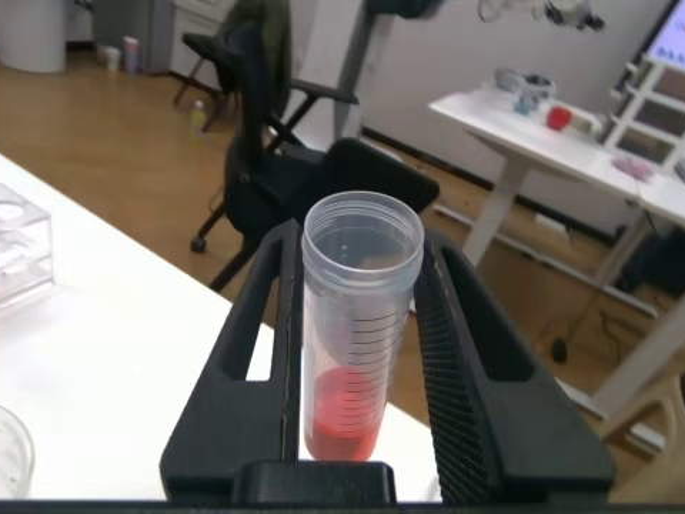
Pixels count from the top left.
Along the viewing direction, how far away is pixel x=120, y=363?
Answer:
34.3 centimeters.
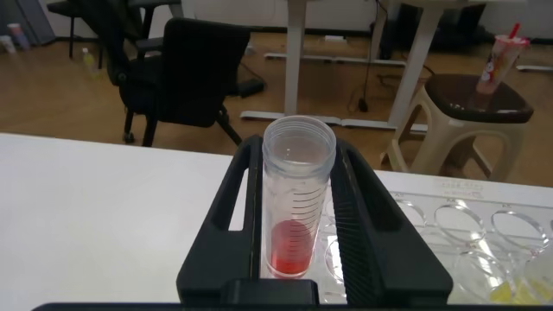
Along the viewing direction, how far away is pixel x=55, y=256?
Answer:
24.0 centimeters.
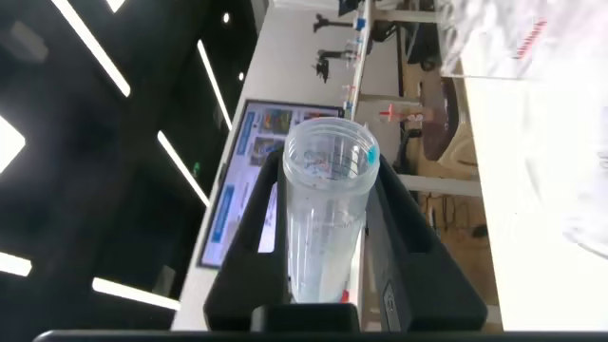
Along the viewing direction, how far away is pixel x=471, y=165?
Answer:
125.5 centimeters.
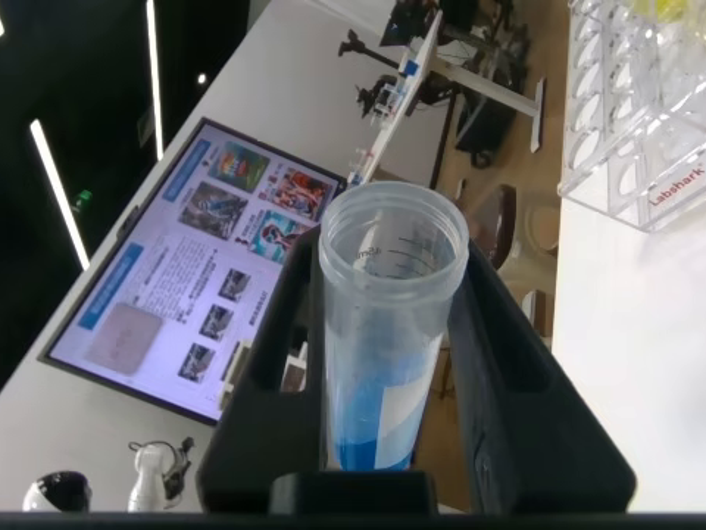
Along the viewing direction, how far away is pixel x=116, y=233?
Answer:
292.0 centimeters.
